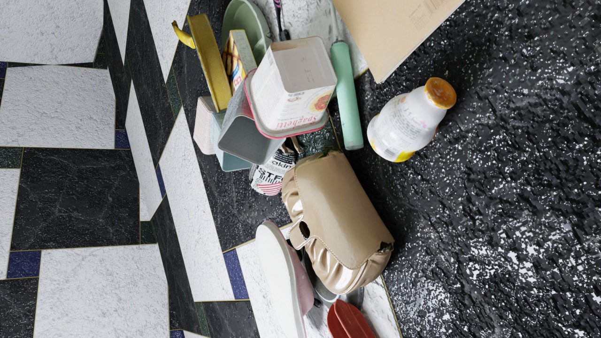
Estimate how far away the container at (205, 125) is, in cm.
100.6
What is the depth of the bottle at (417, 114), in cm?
46.5
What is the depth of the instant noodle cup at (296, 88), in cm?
61.1
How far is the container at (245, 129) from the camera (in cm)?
72.2
